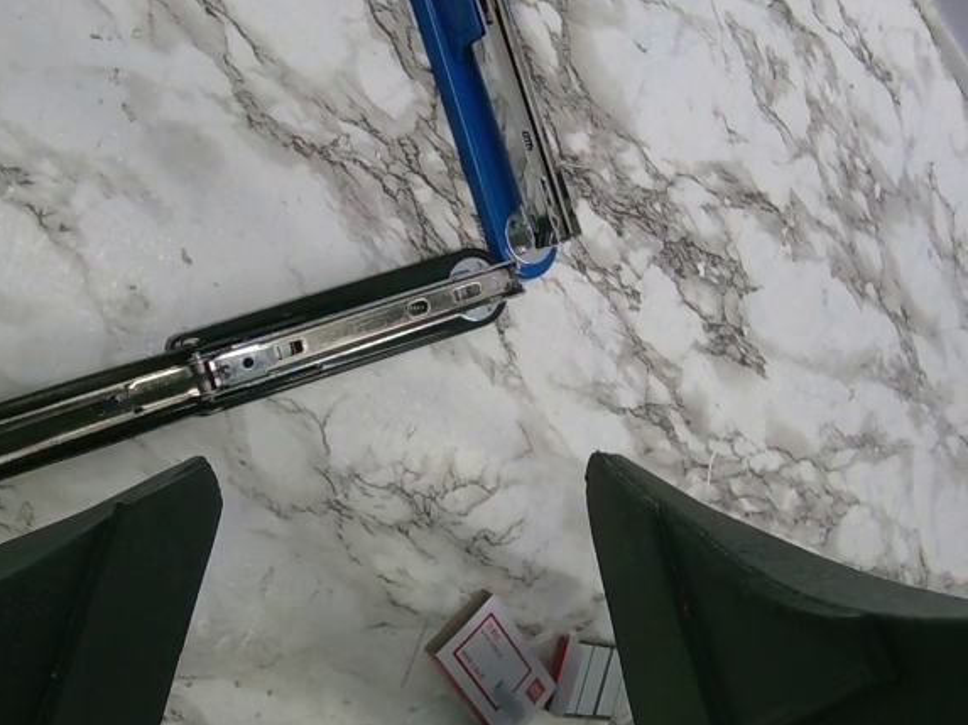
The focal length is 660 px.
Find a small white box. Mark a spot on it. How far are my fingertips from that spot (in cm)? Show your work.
Where the fingertips would meet: pixel (401, 468), depth ≈ 14.9 cm
Small white box: pixel (489, 663), depth ≈ 31.5 cm
Forward = object depth − fingertip depth = 31.5 − 14.9 = 16.6 cm
Right of the fingertips ≈ 3.4 cm
Down from the fingertips ≈ 11.4 cm
Distance = √(forward² + right² + down²) = √(16.6² + 3.4² + 11.4²) = 20.4 cm
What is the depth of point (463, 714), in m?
0.32
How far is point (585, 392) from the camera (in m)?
0.35
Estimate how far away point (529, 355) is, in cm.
32.9
